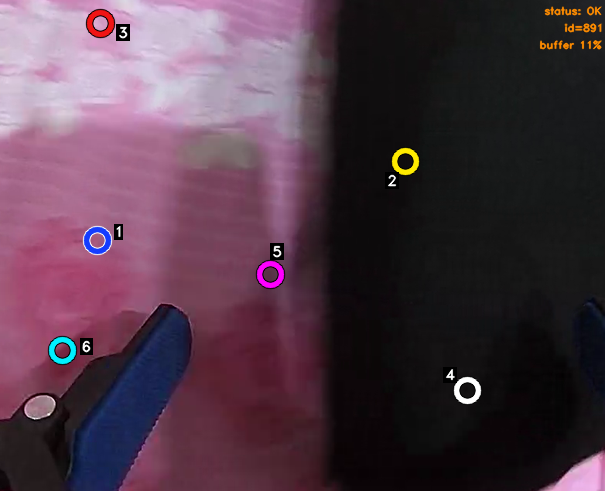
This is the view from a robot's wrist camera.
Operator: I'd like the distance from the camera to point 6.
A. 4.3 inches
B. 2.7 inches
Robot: A. 4.3 inches
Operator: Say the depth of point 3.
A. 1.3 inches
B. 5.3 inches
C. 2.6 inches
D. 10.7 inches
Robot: B. 5.3 inches
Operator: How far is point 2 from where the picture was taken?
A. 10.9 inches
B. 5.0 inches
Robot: B. 5.0 inches
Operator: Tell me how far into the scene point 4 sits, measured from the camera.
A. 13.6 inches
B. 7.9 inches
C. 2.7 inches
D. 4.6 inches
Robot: D. 4.6 inches
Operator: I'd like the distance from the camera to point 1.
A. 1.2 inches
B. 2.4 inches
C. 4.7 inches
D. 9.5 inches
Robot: C. 4.7 inches
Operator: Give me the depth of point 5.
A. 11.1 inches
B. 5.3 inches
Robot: B. 5.3 inches
